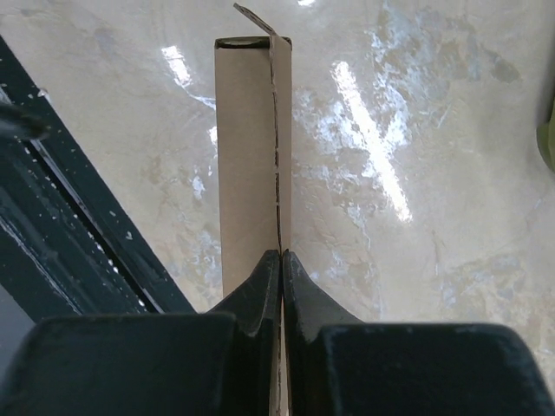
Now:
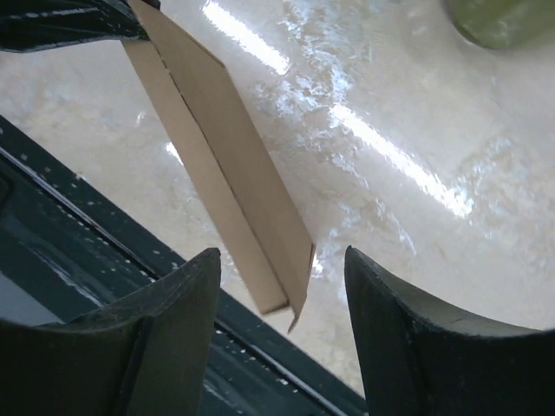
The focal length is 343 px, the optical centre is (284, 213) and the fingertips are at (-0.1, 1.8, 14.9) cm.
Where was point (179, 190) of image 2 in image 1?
[166, 165]
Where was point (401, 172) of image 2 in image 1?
[407, 248]
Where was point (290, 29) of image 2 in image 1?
[373, 46]
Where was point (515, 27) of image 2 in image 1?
out of view
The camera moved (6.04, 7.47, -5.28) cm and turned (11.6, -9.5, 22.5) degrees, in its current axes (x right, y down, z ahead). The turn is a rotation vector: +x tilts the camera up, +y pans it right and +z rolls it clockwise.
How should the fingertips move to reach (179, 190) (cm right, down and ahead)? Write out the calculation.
Same point in image 1: (166, 165)
Lens distortion: small
Without the rotation = (166, 165) rotated by (-11.6, 9.5, -22.5) degrees = (229, 270)
Disparity in y = 270 - 190 = 80 px
Pixels from centre = 270 - 213 = 57 px
Depth = (focal length × move down - pixels from centre × move ahead) / disparity = (343 × 7.47 - 57 × (-5.28)) / 80 = (2562.21 - (-300.96)) / 80 = 2863.17 / 80 = 35.8 cm
Right of the camera = (x - centre x) × depth / focal length = (179 - 284) × 35.8 / 343 = -11.0 cm
Down from the camera = (y - centre y) × depth / focal length = (190 - 213) × 35.8 / 343 = -2.4 cm
From the fingertips = (right, down, depth) - fingertips = (-11.0, -2.4, 35.8) - (-0.1, 1.8, 14.9) = (-10.9, -4.2, 20.9) cm
Would closing now pinch that exact spot? no
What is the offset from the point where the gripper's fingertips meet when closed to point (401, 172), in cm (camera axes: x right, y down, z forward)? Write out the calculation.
Same point in image 1: (407, 248)
Lens distortion: small
Without the rotation = (407, 248) rotated by (-11.6, 9.5, -22.5) degrees = (498, 256)
Disparity in x = 498 - 401 = 97 px
Pixels from centre = 498 - 284 = 214 px
Depth = (focal length × move right - pixels from centre × move ahead) / disparity = (343 × 6.04 - 214 × (-5.28)) / 97 = (2071.72 - (-1129.92)) / 97 = 3201.64 / 97 = 33.0 cm
Right of the camera = (x - centre x) × depth / focal length = (401 - 284) × 33.0 / 343 = 11.3 cm
Down from the camera = (y - centre y) × depth / focal length = (172 - 213) × 33.0 / 343 = -3.9 cm
From the fingertips = (right, down, depth) - fingertips = (11.3, -3.9, 33.0) - (-0.1, 1.8, 14.9) = (11.4, -5.7, 18.1) cm
Would closing now pinch that exact spot? no
